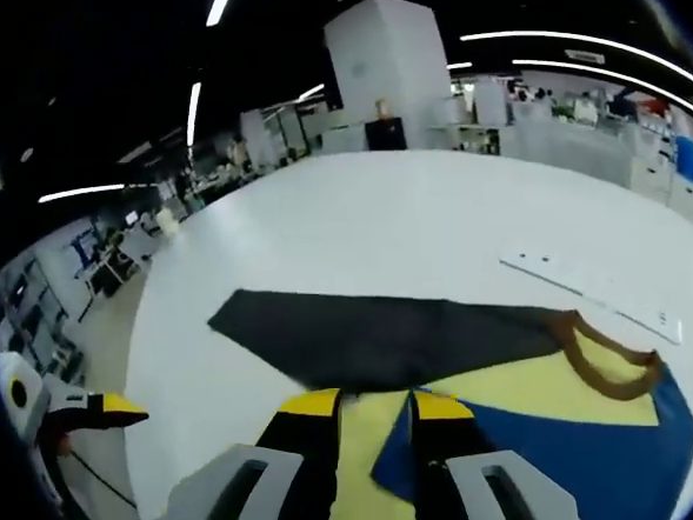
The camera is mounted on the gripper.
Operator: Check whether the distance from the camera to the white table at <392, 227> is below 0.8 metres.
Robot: Yes.
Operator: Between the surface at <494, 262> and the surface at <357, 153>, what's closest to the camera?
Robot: The surface at <494, 262>.
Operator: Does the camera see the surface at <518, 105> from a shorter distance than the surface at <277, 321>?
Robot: No.
